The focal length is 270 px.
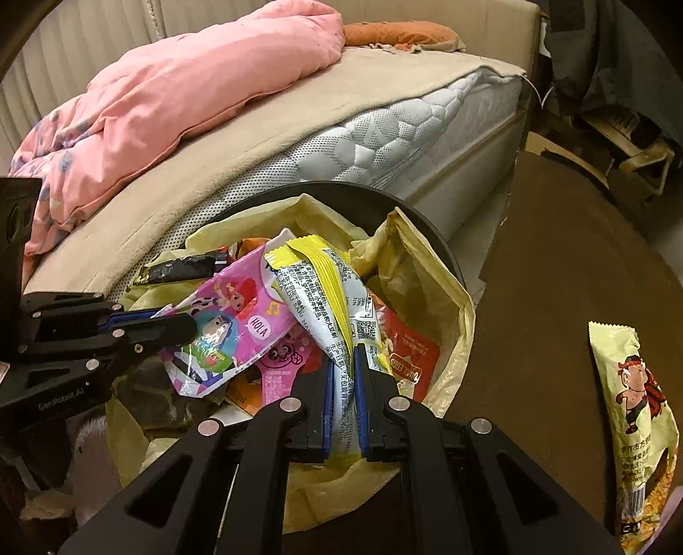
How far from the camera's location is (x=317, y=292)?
11.6 centimetres

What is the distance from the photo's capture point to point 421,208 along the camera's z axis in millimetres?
486

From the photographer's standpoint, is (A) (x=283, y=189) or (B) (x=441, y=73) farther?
(B) (x=441, y=73)

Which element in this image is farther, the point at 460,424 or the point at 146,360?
the point at 146,360

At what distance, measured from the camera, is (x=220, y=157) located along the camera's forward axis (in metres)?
0.214

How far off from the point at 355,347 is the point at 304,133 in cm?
20.7

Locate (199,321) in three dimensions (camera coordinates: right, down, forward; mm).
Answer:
(-81, 24, 135)

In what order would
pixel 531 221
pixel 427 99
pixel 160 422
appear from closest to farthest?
pixel 160 422, pixel 531 221, pixel 427 99

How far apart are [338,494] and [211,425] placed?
52 mm

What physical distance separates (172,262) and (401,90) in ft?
1.121

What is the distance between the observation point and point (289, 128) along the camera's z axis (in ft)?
0.759

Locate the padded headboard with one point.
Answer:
(470,14)

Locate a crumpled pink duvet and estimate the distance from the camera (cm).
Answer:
(191,87), 21.9 cm

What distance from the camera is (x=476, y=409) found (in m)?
0.084

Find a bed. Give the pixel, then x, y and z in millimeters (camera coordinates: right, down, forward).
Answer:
(384,140), at (48, -153, 266)

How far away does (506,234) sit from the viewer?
13.8 centimetres

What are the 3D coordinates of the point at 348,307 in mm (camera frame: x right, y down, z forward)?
(3, 14, 123)

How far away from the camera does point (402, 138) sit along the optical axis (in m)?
0.278

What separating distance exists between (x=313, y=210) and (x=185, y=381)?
14.7 cm

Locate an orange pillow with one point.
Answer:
(397,34)

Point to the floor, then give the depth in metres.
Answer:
(556,255), 0.120 metres

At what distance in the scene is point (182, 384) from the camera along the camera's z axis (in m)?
0.122
